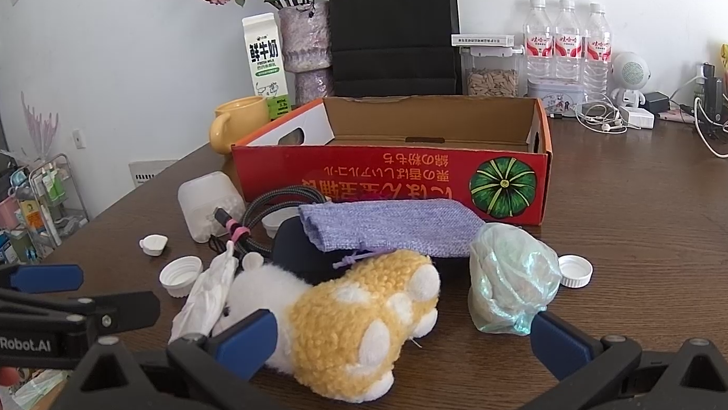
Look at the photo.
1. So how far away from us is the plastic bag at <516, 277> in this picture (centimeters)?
21.1 cm
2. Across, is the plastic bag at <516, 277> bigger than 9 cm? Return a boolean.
false
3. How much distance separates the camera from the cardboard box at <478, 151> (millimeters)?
319 mm
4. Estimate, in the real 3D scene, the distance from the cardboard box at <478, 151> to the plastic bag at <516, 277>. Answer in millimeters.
140 mm
